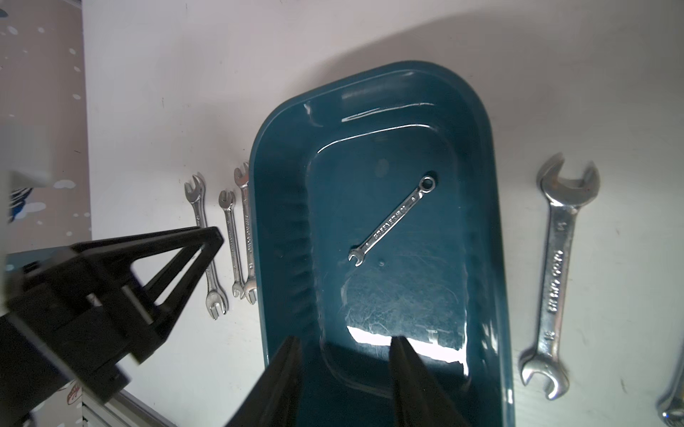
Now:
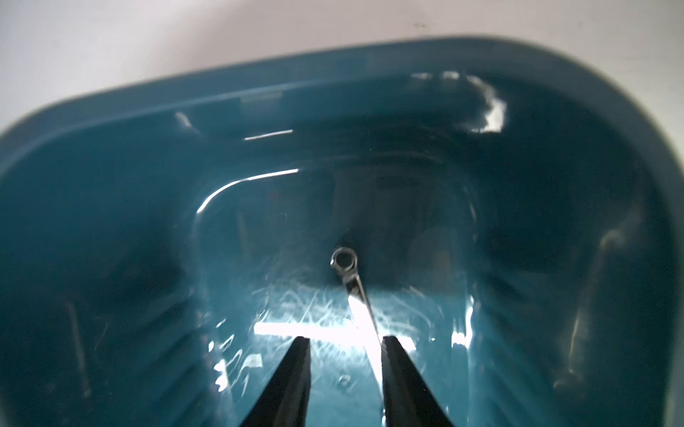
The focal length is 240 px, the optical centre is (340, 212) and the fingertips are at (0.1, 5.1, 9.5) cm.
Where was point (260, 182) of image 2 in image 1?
[342, 142]
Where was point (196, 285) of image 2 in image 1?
[307, 198]
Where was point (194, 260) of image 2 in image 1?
[307, 184]
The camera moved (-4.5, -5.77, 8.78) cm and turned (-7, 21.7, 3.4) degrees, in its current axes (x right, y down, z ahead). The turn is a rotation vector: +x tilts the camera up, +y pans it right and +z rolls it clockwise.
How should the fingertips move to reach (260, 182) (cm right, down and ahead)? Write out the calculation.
In image 1: (342, 142)
Lens distortion: small, but non-square pixels can throw off triangulation
Depth ≈ 10.5 cm
Right of the camera = (x - centre x) * depth / focal length = (260 - 340) * 10.5 / 240 = -3.5 cm
Down from the camera = (y - centre y) * depth / focal length = (182 - 212) * 10.5 / 240 = -1.3 cm
From the fingertips = (right, down, depth) - fingertips = (-3.5, -1.3, 10.5) - (0.1, 5.1, 9.5) = (-3.6, -6.4, 1.0) cm
Between the fingers? no
